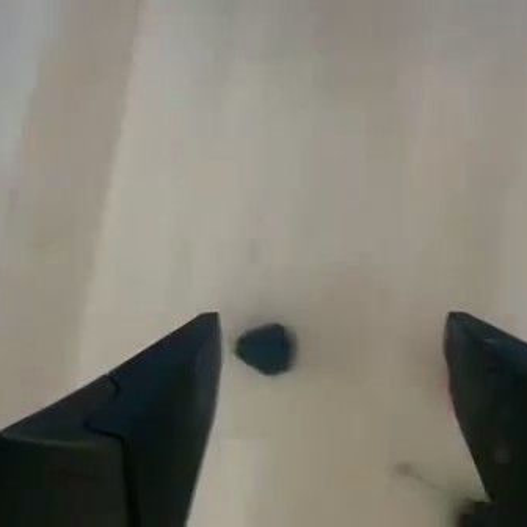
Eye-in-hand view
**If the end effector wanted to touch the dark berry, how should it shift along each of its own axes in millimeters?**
left 14; down 65; forward 105

